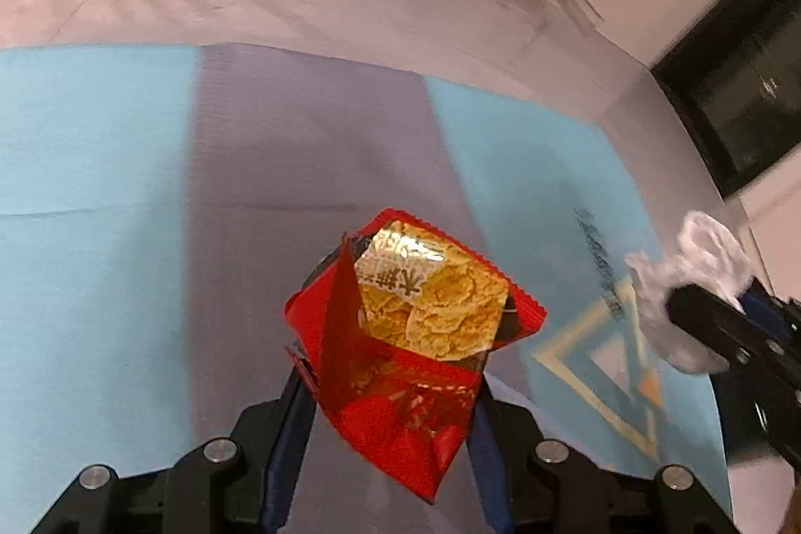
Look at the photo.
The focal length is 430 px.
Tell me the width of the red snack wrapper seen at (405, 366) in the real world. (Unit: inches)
2.1
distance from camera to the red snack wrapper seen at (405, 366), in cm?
10.1
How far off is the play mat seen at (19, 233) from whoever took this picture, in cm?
14.0
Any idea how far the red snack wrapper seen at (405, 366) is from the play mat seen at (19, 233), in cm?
17.7
